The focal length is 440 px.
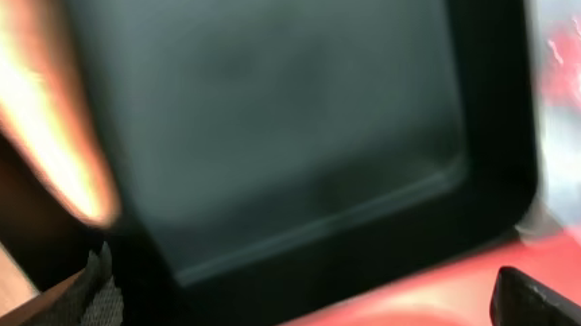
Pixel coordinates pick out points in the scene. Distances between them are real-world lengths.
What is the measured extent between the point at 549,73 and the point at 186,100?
164 mm

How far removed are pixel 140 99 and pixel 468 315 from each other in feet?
0.69

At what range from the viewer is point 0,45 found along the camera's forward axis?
5.43 inches

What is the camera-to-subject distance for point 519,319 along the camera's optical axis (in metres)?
0.08

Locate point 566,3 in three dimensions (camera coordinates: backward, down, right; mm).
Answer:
(-183, -70, 122)

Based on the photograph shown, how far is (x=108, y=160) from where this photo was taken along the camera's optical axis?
0.18 m

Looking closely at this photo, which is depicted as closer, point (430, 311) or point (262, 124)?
point (262, 124)

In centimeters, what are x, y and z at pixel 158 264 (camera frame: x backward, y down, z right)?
(-20.3, 4.6, -6.0)

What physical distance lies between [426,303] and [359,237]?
0.07m

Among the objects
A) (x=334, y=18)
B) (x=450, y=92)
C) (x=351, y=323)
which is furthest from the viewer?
(x=351, y=323)

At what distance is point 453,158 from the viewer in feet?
0.67

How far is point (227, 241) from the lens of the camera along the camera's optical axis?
20.4 cm

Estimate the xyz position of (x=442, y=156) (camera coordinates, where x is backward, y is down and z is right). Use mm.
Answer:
(-204, -3, 72)

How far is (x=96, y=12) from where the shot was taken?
154 millimetres

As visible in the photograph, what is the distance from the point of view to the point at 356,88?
0.18 metres

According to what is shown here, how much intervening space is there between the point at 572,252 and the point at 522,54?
15.8 centimetres

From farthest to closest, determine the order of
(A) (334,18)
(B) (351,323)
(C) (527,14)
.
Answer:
(B) (351,323), (A) (334,18), (C) (527,14)

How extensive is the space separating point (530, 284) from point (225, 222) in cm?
14.0

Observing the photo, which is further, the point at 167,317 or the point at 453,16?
the point at 167,317

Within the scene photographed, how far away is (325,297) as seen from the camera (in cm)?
18.9

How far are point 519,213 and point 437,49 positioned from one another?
0.08 m

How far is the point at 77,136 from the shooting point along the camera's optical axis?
0.17 meters

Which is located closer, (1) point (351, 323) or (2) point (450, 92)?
(2) point (450, 92)
